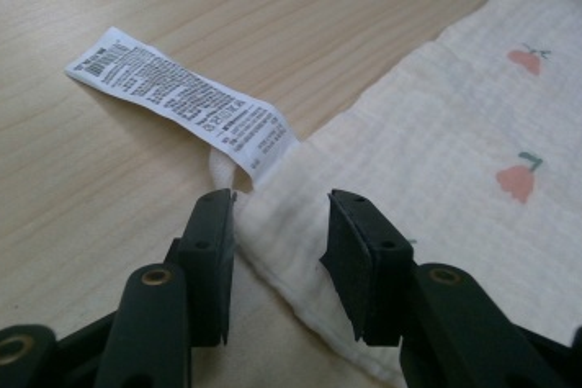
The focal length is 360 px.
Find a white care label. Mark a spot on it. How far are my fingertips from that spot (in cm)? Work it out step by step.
Where the fingertips would meet: at (277, 220), depth ≈ 11.4 cm
White care label: at (123, 66), depth ≈ 14.2 cm
Forward = object depth - fingertip depth = 14.2 - 11.4 = 2.8 cm
Right of the fingertips ≈ -5.9 cm
Down from the fingertips ≈ -6.0 cm
Straight-line distance = √(forward² + right² + down²) = √(2.8² + (-5.9)² + (-6.0)²) = 8.9 cm
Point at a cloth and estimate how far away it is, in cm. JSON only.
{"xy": [460, 143], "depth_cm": 15.0}
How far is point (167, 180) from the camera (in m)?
0.121
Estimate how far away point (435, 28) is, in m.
0.186
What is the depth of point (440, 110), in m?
0.157
